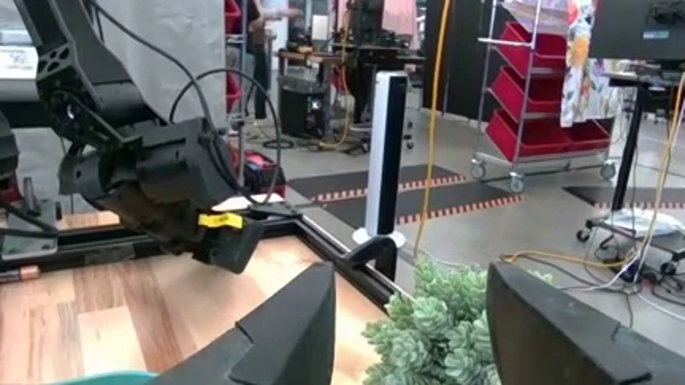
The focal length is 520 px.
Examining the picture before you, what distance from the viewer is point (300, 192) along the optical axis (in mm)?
3649

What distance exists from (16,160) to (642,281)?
2.905 meters

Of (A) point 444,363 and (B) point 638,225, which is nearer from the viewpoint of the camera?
(A) point 444,363

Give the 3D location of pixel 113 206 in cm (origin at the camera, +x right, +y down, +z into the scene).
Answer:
(-20.8, 1.3, 47.2)

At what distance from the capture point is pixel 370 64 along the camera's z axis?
4977mm

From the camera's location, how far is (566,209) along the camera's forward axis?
11.977 feet

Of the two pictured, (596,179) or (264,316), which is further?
(596,179)

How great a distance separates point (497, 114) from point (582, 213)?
1.007 meters

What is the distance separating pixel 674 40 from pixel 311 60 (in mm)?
3240

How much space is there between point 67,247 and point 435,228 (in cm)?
274.1

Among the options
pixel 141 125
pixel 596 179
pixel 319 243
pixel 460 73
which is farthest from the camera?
pixel 460 73

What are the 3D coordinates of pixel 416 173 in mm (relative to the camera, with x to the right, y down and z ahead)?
(591, -150, 4082)

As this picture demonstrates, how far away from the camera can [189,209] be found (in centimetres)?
51.6

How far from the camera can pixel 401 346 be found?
0.888 feet

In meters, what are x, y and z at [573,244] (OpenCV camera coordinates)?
(1.392, 0.316, 3.038)

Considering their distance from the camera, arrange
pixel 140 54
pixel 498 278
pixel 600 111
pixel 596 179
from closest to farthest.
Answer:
pixel 498 278, pixel 140 54, pixel 600 111, pixel 596 179

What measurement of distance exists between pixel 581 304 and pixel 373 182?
2.707 meters

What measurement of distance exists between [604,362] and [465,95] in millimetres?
4952

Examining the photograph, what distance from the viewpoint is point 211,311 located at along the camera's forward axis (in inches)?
19.97

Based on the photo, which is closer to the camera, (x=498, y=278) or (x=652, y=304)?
(x=498, y=278)

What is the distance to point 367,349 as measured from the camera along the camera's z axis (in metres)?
0.458

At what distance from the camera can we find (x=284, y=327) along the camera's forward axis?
2.96 inches

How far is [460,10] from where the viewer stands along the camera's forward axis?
15.314 feet
